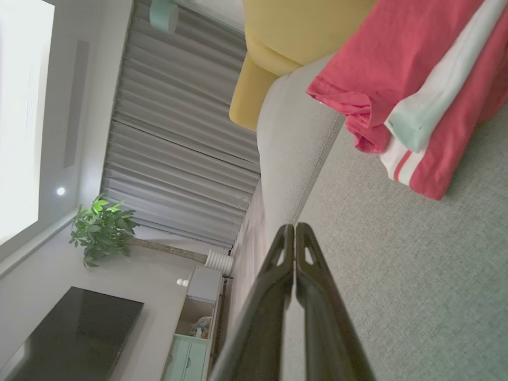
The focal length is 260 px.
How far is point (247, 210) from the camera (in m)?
3.92
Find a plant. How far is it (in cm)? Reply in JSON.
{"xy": [102, 225], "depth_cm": 294.4}
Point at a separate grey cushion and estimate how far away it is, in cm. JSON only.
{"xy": [300, 123], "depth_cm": 67.8}
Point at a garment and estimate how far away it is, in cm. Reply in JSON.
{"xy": [380, 66], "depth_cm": 17.6}
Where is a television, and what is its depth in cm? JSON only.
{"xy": [72, 347], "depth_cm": 204.3}
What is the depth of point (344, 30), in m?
0.60
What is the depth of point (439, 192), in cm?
15.4
